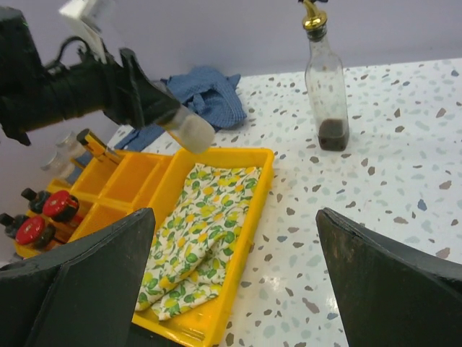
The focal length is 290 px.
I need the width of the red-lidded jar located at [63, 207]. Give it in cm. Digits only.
8.3
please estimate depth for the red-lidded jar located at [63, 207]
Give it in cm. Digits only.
60.2
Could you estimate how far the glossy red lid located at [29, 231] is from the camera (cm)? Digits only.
58.4
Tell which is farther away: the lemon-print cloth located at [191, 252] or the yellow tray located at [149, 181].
yellow tray
